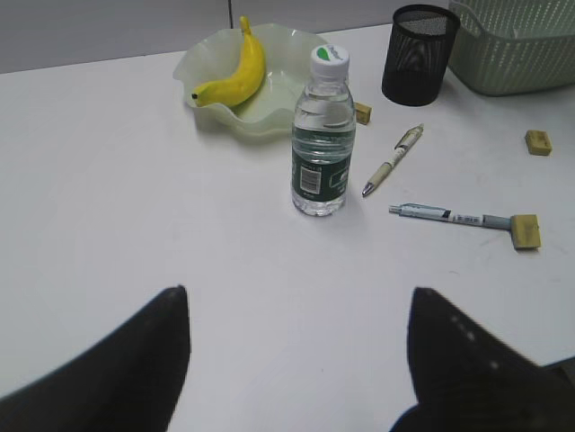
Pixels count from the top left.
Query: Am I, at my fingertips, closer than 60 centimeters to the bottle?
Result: yes
